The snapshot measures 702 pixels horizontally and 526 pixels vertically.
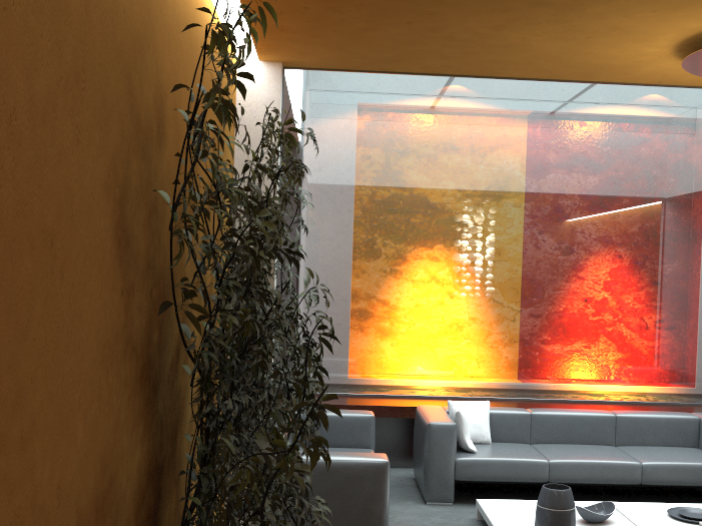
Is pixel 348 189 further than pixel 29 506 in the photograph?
Yes

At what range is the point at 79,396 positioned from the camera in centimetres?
199

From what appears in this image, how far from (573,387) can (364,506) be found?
12.9ft

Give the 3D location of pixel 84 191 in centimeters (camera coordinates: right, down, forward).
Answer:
(-59, -16, 199)

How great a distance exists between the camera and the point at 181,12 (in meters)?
3.19

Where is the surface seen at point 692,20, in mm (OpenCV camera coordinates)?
(1514, -1073, 3937)

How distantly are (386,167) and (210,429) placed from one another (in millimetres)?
6100

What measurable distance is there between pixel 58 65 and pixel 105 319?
26.7 inches

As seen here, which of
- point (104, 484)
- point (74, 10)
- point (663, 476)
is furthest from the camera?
point (663, 476)

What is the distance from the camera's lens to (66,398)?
1.89m

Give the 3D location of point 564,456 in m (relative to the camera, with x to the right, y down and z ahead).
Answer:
(1.74, 1.57, 7.13)

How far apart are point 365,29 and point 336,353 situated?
4.85 m

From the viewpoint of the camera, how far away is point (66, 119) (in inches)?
72.6

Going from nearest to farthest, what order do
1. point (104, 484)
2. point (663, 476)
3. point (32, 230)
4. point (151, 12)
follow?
1. point (32, 230)
2. point (104, 484)
3. point (151, 12)
4. point (663, 476)

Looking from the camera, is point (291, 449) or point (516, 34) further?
point (516, 34)

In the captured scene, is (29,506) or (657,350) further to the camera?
(657,350)

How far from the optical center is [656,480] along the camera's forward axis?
7.01 metres

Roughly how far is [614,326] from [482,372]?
1406mm

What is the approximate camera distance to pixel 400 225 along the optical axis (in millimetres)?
8745

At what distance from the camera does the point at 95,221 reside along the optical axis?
209 cm

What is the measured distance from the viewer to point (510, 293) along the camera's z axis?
8775 millimetres

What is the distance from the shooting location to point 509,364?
876 cm

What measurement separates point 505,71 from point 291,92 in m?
1.87
